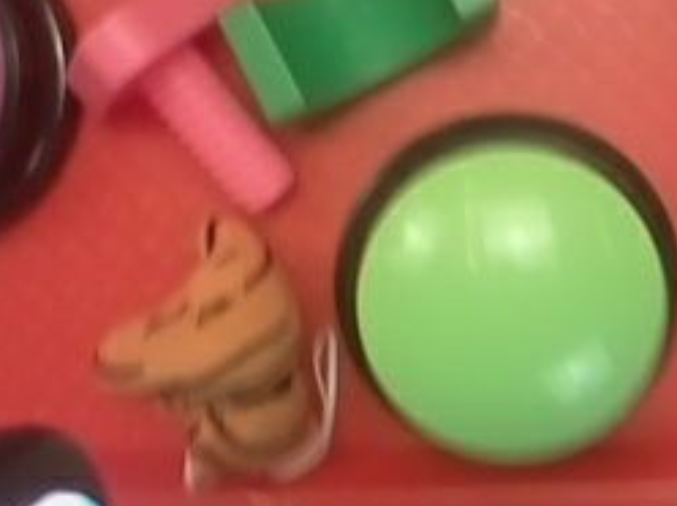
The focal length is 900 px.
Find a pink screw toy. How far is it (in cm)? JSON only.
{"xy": [137, 53], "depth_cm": 19.2}
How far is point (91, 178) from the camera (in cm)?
23.3
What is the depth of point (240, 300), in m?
0.198
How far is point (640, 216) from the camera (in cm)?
19.9
